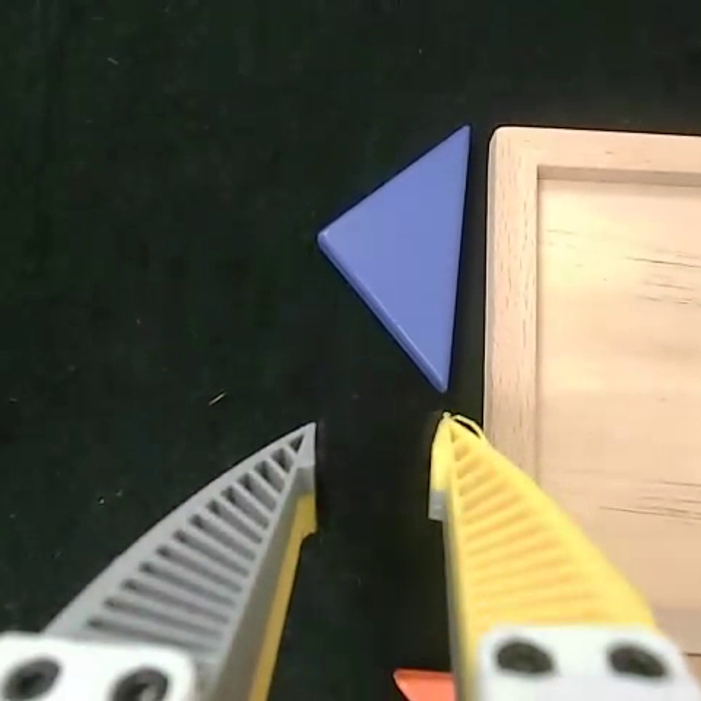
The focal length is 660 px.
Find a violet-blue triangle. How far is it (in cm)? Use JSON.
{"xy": [409, 256], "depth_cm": 15.7}
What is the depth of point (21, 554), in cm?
14.9
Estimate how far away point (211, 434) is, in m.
0.154
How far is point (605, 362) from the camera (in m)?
0.161
